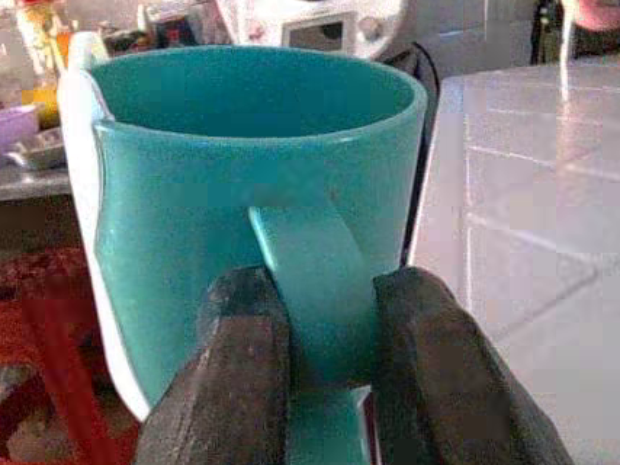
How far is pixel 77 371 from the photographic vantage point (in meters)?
0.992

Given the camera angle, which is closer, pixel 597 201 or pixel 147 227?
pixel 147 227

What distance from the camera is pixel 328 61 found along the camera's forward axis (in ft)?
0.553

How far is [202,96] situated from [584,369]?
16.2cm

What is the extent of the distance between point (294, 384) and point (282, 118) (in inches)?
4.38

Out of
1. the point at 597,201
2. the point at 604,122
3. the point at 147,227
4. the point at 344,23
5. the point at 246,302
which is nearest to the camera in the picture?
the point at 246,302

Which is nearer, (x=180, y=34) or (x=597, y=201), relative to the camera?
(x=597, y=201)

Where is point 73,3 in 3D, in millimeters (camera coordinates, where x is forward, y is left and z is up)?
(1268, 518, 499)

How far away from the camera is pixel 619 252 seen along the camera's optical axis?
292 mm

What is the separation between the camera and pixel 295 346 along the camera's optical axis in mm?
83

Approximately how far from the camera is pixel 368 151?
10.9cm

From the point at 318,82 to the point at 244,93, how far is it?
0.074 ft

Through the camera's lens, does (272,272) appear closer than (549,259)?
Yes

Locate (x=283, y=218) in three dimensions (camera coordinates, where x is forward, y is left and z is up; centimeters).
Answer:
(9.8, 0.5, 0.2)

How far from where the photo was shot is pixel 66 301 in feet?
3.178

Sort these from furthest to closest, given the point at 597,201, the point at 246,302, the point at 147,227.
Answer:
1. the point at 597,201
2. the point at 147,227
3. the point at 246,302

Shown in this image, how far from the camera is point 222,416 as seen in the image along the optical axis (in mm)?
62

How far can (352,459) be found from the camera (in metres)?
0.106

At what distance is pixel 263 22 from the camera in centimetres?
96.5

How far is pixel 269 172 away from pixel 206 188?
11 mm

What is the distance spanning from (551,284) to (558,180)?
15.1 centimetres

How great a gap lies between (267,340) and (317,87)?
11.4 centimetres

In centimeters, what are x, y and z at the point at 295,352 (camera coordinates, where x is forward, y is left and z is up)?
(8.3, 0.2, -1.7)
